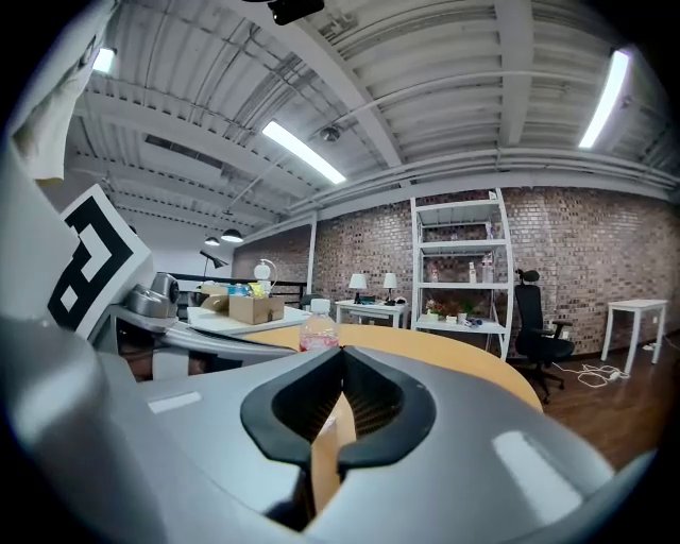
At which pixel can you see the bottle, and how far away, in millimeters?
(317, 329), 218 millimeters

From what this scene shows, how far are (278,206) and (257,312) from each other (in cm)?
359.6

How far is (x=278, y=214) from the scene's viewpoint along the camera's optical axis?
4624 millimetres

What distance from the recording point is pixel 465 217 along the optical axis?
5.360ft

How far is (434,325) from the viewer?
4.703ft

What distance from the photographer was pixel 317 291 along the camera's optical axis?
3.349 metres

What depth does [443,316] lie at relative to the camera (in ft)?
5.117

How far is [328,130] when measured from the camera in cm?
126.7

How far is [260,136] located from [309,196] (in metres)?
1.544

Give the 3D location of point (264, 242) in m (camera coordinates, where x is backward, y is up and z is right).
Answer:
(-4.907, 0.823, -2.503)

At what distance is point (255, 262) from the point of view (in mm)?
5097

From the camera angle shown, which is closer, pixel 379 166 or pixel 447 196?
pixel 447 196

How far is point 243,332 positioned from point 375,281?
7.138 ft

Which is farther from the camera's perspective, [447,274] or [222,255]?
[222,255]

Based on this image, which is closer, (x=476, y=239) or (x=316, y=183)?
(x=476, y=239)

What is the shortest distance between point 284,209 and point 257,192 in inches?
41.25

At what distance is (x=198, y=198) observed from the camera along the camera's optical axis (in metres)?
2.815

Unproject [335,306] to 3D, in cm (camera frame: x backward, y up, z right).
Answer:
(-301.6, -74.5, -10.1)
